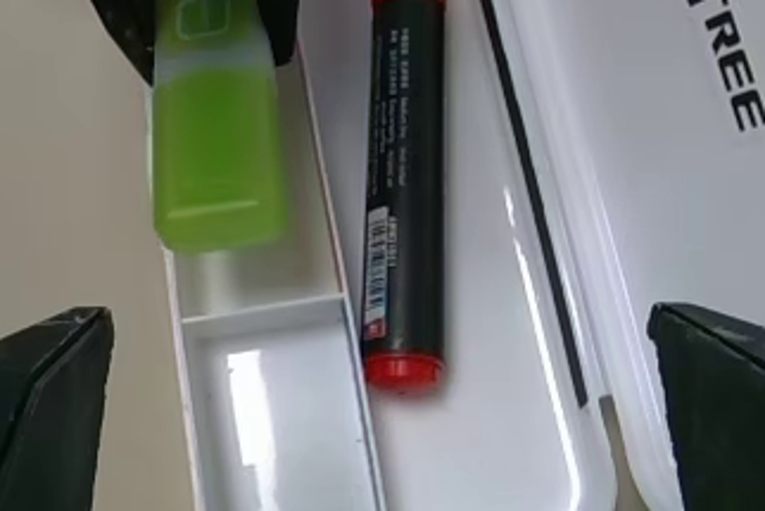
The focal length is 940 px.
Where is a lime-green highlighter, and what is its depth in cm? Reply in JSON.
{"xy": [217, 150], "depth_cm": 19.0}
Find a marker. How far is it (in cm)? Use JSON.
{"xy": [407, 162], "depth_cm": 21.2}
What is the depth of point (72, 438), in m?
0.107
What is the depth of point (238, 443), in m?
0.209
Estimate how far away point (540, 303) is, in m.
0.213
